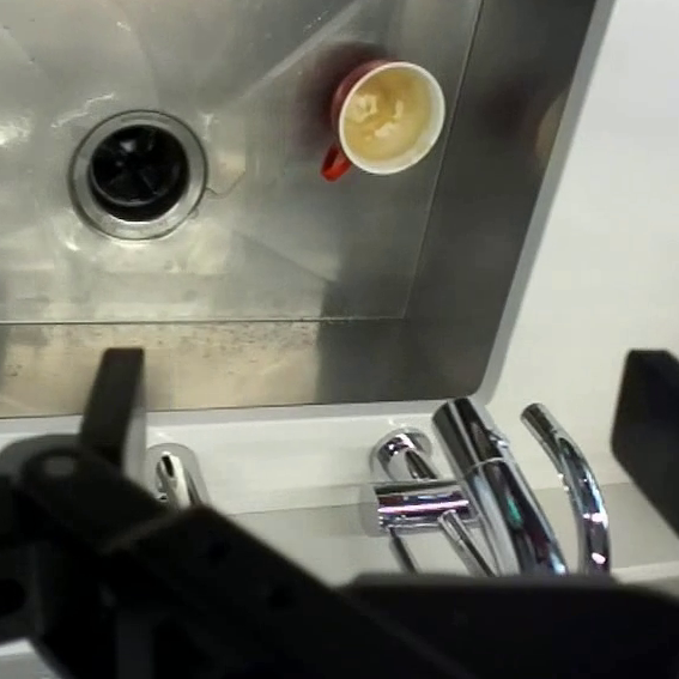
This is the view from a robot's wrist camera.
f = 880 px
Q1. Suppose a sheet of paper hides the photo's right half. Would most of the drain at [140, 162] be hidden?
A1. no

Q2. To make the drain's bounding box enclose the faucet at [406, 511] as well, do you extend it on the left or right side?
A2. right

